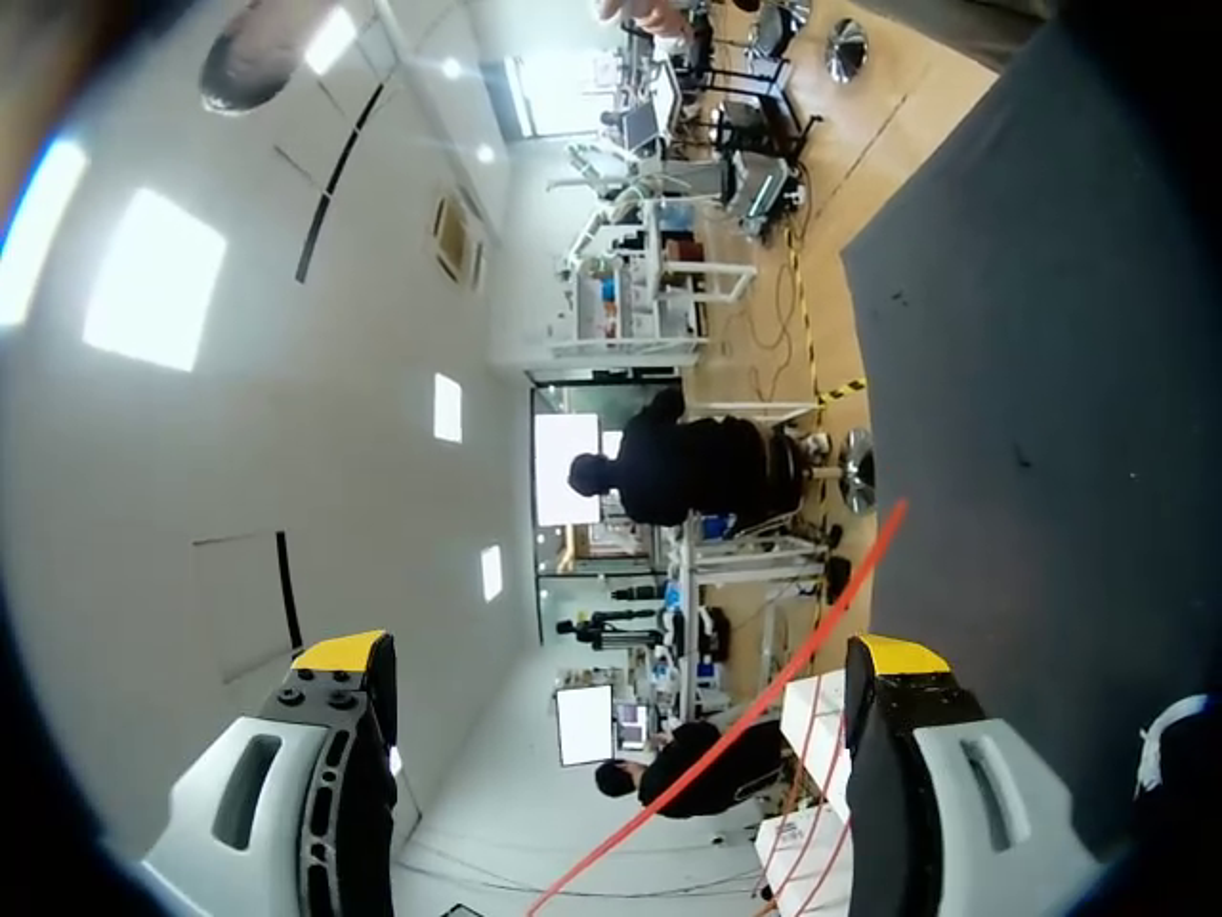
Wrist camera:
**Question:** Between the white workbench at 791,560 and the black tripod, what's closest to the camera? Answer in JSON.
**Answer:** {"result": "white workbench"}

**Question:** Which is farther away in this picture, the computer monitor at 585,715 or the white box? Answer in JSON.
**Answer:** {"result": "computer monitor"}

